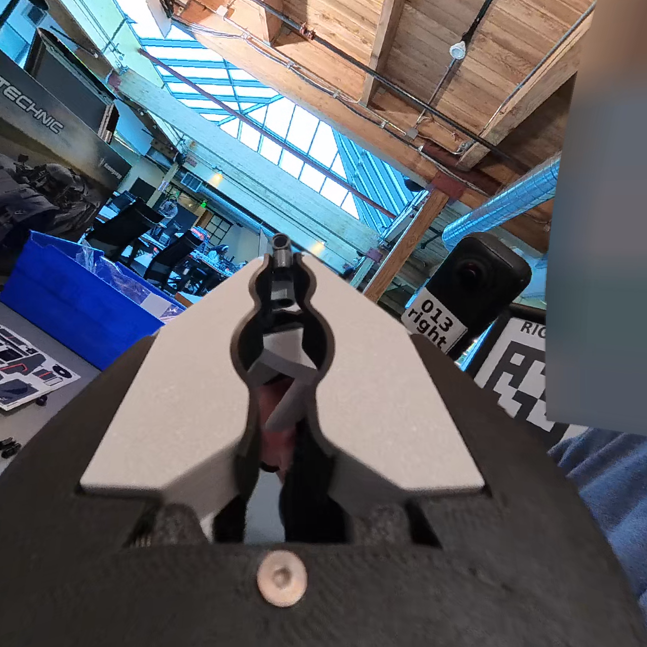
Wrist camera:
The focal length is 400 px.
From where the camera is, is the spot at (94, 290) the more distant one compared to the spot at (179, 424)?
Yes.
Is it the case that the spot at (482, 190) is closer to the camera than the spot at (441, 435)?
No.
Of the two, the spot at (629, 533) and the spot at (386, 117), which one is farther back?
spot at (386, 117)
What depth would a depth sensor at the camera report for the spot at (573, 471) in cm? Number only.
37.6
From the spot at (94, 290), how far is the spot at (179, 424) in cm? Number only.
50.6
